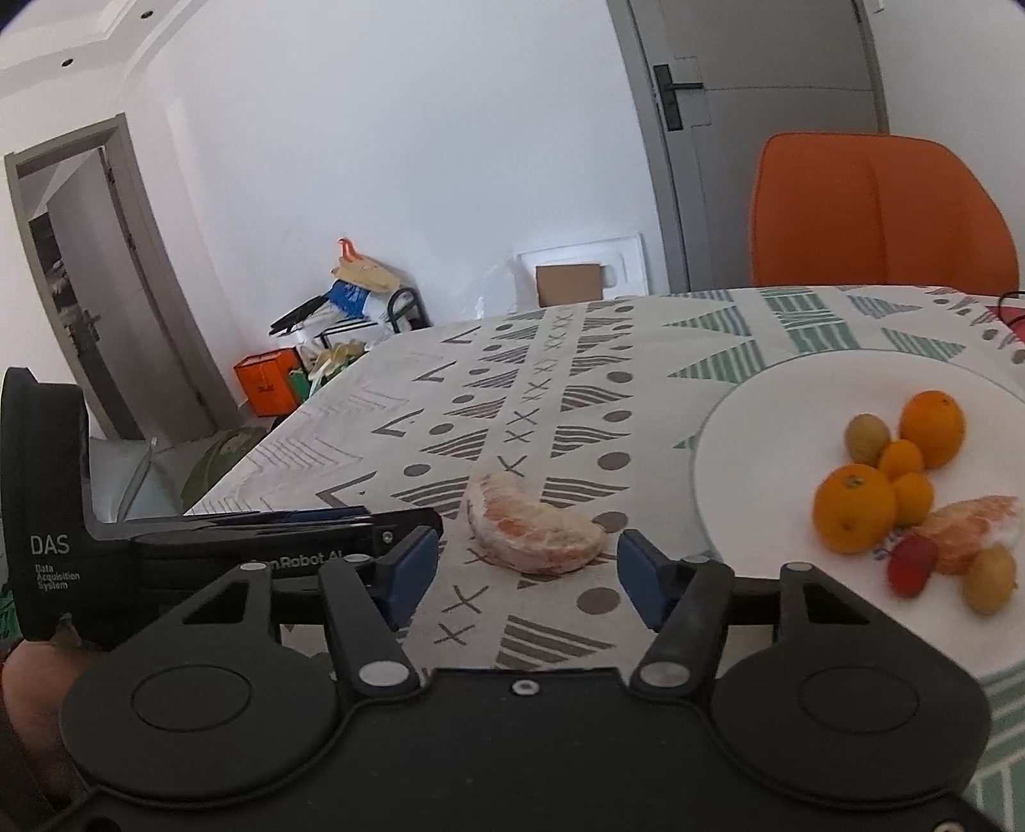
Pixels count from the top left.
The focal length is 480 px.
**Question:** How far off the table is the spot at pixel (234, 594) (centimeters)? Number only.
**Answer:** 12.1

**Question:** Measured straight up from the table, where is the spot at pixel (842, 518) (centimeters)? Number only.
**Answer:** 2.9

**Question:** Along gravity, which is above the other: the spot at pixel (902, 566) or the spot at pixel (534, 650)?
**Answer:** spot at pixel (902, 566)

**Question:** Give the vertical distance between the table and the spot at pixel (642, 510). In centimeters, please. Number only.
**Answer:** 0.0

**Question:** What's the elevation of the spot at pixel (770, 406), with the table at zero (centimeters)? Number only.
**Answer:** 2.8

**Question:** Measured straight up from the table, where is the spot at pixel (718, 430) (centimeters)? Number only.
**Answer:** 3.5

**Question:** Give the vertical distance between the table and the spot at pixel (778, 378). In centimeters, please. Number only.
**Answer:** 3.4

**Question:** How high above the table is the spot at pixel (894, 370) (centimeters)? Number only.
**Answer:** 3.1

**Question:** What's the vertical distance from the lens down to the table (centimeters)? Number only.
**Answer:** 17.3

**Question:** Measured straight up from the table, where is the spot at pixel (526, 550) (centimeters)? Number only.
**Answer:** 1.6

